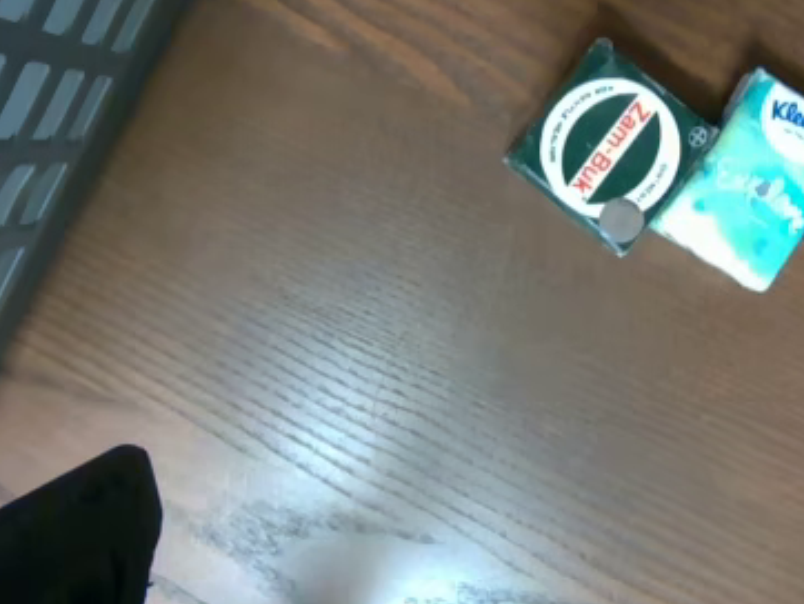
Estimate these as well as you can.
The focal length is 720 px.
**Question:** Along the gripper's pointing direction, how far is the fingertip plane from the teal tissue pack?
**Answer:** 0.185 m.

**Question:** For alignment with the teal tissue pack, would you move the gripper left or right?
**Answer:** Right.

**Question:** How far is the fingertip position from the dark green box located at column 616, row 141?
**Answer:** 0.208 m.

